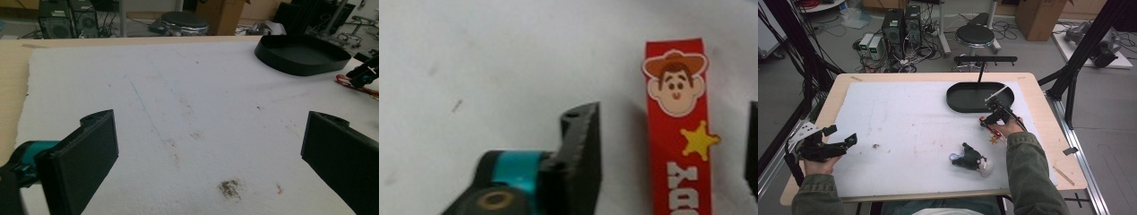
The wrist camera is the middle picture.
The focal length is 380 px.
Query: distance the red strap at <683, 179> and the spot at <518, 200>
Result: about 50 millimeters
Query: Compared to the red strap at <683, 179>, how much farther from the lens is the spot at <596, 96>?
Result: about 22 millimeters
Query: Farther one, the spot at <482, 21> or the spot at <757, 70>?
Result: the spot at <482, 21>
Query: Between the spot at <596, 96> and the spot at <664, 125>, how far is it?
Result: about 28 millimeters
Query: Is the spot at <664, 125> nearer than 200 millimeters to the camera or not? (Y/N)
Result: Y
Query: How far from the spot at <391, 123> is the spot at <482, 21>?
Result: about 45 millimeters
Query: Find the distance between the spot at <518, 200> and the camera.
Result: about 67 millimeters
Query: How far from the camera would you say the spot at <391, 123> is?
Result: about 137 millimeters
